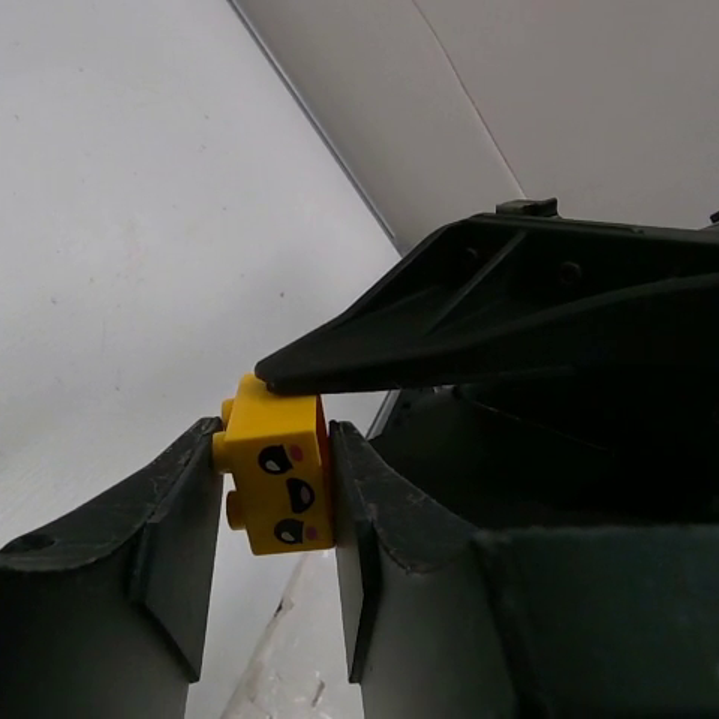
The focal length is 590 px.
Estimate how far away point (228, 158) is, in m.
0.526
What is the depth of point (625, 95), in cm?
61.5
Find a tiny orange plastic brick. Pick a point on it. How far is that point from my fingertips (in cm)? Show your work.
Where the fingertips would meet: at (273, 431), depth ≈ 14.9 cm
Tiny orange plastic brick: at (273, 442), depth ≈ 12.1 cm
Forward = object depth - fingertip depth = 12.1 - 14.9 = -2.8 cm
Right of the fingertips ≈ 0.1 cm
Down from the fingertips ≈ -0.1 cm
Distance = √(forward² + right² + down²) = √((-2.8)² + 0.1² + (-0.1)²) = 2.8 cm
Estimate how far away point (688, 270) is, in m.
0.125
